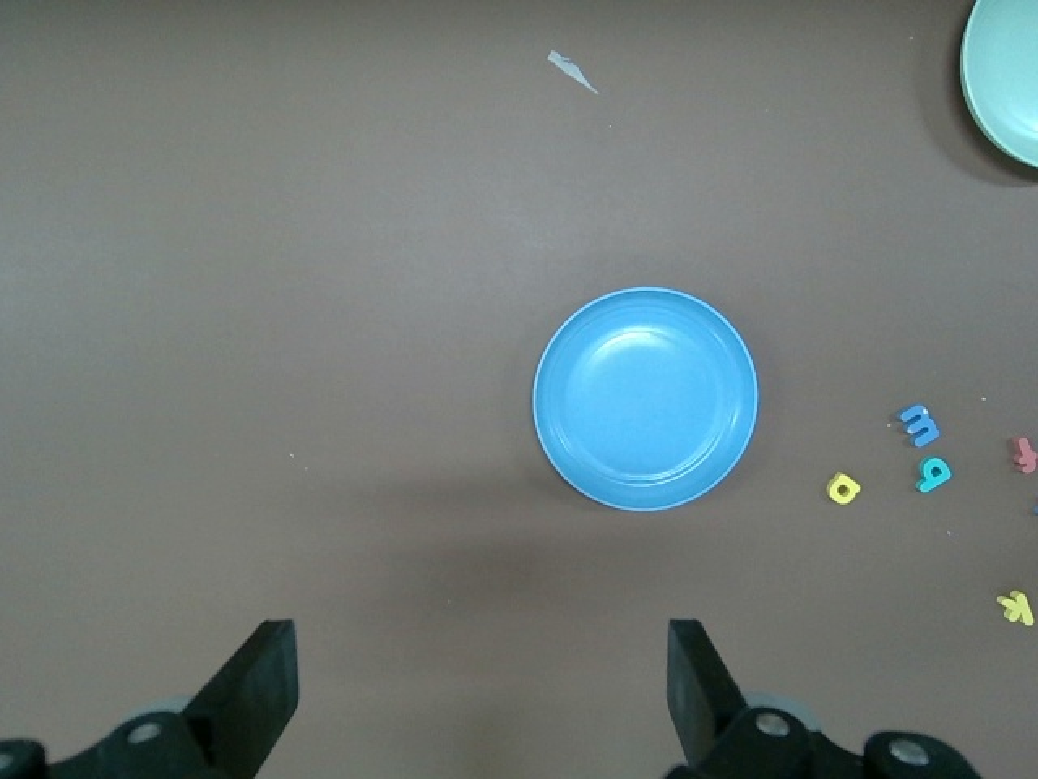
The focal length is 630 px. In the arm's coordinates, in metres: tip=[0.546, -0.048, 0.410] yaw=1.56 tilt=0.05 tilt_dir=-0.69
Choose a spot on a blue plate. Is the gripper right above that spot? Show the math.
Blue plate: at (646, 377)
Where the gripper would land: (527, 406)
Offset right in the image ≈ 0.107 m
Offset up in the image ≈ 0.026 m
Image right, in the arm's axes = (cos(yaw), sin(yaw)) = (cos(1.56), sin(1.56)) = (0.011, 1.000)
Image up, in the arm's axes = (-sin(yaw), cos(yaw)) = (-1.000, 0.011)
Move = offset right · image right + offset up · image up = 0.107 · (0.011, 1.000) + 0.026 · (-1.000, 0.011) = (-0.025, 0.107) m
Target = tip + move = (0.546, -0.048) + (-0.025, 0.107) = (0.521, 0.059) m
Length of the move = √((-0.025)² + 0.107²) = 0.110 m
Lined up (within 0.02 m)? 0.110 ≥ 0.02, so no
